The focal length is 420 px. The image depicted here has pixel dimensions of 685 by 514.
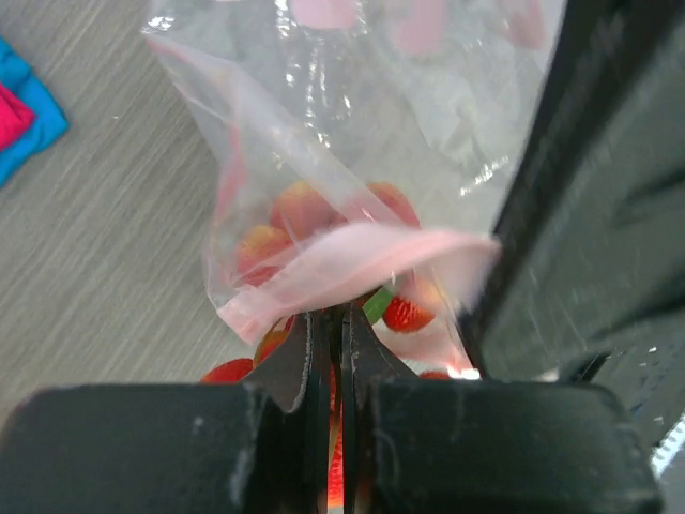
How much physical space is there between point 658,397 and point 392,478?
510 mm

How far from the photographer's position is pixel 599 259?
0.073m

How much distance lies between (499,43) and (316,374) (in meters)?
0.381

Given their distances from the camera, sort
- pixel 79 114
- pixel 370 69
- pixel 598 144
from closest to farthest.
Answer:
1. pixel 598 144
2. pixel 79 114
3. pixel 370 69

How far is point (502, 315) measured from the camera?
75 millimetres

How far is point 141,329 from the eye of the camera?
337 millimetres

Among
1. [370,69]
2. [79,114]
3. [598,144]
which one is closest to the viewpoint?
[598,144]

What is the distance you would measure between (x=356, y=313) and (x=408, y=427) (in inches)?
3.77

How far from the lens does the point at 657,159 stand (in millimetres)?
68

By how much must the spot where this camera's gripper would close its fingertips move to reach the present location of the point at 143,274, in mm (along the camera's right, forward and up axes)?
(-156, 184, 6)

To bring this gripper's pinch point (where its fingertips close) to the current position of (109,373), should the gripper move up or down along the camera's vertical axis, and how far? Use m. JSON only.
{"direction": "down", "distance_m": 0.073}

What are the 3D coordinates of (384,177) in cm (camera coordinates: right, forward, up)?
(3.6, 36.5, 7.1)

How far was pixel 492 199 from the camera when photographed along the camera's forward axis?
1.218ft

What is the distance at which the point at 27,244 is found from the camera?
318mm

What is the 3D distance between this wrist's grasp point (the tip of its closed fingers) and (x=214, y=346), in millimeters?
229

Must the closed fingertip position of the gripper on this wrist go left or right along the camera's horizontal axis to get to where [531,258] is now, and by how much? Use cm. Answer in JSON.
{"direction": "right", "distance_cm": 3.5}

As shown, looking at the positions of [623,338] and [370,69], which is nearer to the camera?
[623,338]

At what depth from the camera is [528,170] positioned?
79mm

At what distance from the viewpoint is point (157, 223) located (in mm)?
332

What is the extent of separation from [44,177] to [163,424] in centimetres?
36.3

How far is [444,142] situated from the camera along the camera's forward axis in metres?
0.374

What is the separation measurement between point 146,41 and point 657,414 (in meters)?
0.577

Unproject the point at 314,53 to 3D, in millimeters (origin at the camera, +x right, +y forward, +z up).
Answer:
(-24, 346, 171)

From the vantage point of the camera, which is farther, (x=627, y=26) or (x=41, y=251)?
(x=41, y=251)

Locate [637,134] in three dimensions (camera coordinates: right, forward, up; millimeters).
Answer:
(46, 65, 19)

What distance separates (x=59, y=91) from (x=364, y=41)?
0.242 m
